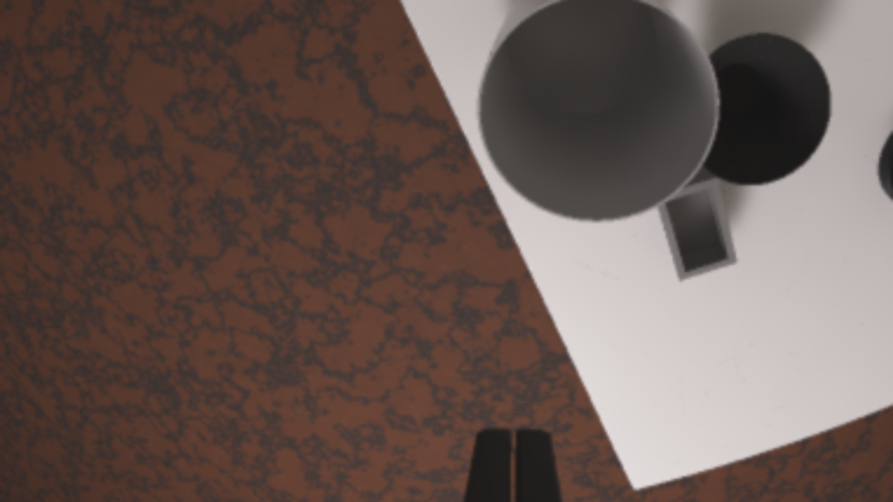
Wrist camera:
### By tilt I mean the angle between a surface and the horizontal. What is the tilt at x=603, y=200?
90 deg.

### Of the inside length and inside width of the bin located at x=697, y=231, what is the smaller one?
4 centimetres.

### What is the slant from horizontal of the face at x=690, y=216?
0 deg.

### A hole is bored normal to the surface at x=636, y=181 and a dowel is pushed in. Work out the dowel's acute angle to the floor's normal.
90 deg.

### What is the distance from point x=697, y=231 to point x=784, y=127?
12 centimetres.

